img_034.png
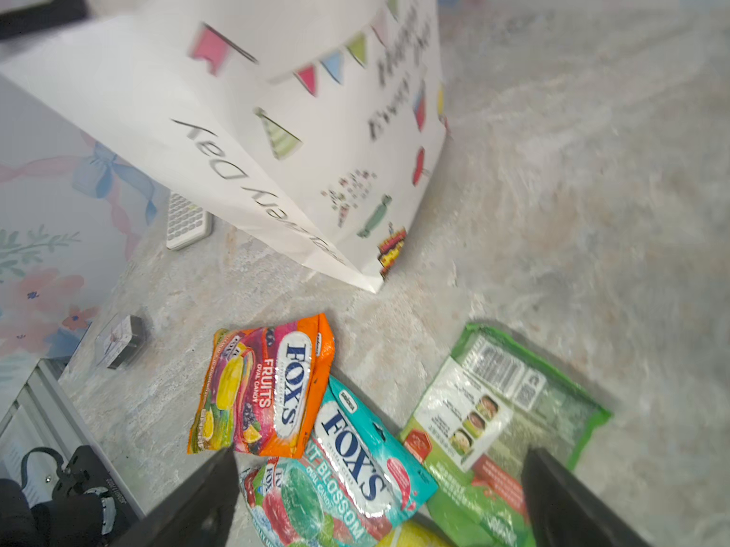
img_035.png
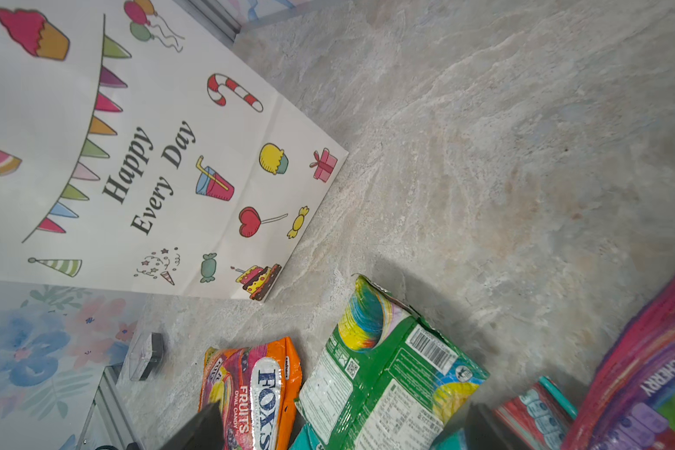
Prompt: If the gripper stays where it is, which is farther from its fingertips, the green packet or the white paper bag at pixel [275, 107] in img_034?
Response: the green packet

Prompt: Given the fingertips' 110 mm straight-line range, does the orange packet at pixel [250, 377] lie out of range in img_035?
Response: yes

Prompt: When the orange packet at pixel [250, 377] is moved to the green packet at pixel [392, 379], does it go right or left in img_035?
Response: right

